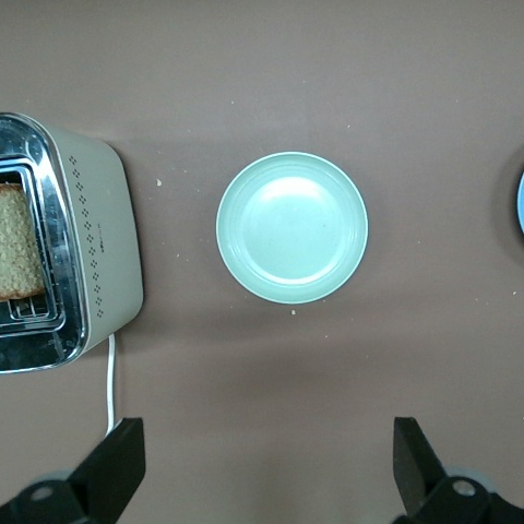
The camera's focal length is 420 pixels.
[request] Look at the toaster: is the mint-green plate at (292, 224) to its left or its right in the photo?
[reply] Right.
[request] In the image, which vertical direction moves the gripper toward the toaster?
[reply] Up.
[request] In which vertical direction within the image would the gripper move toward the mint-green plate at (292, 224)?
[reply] Up.
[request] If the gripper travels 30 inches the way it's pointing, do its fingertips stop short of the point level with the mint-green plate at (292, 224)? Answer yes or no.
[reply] No.
